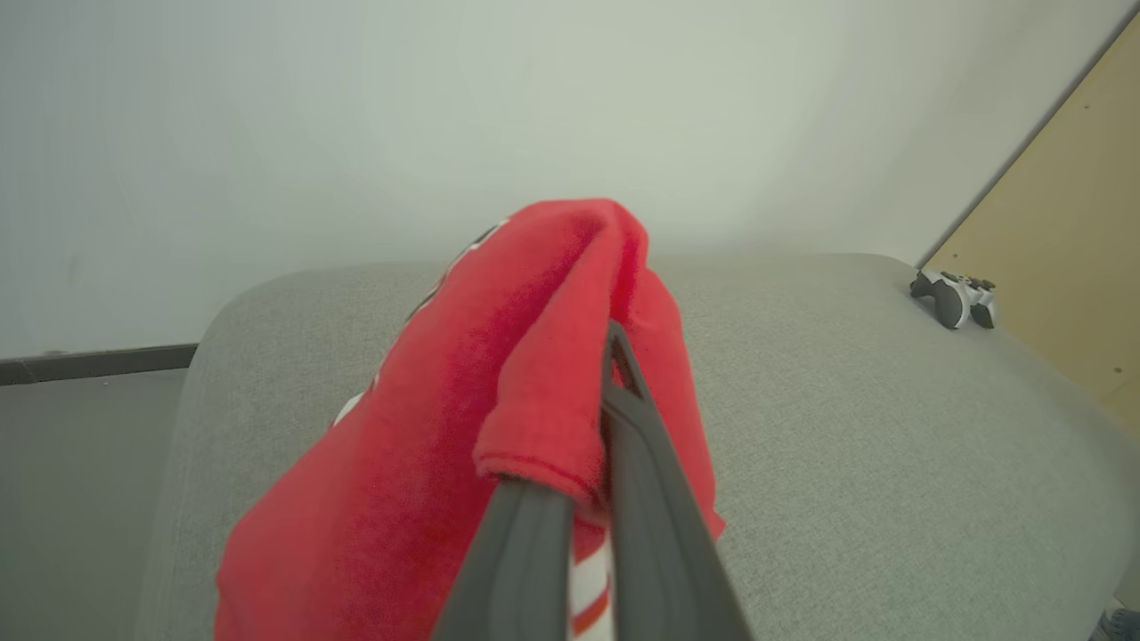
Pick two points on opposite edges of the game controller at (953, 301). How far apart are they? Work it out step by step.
Physical span ≈ 11.5 cm
Endpoints: (910, 295), (994, 307)
Span in the image = sqrt((994 - 910)^2 + (307 - 295)^2) = 85 px
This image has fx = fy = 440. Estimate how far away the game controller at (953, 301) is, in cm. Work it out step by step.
Distance from the camera = focal length * physical span / span in the image = 440 * 11.5 / 85 = 59.5 cm
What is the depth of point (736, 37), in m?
0.552
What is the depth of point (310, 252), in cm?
63.1
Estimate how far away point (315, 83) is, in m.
0.491
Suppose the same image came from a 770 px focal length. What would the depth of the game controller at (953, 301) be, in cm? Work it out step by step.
Distance from the camera = focal length * physical span / span in the image = 770 * 11.5 / 85 = 104.2 cm
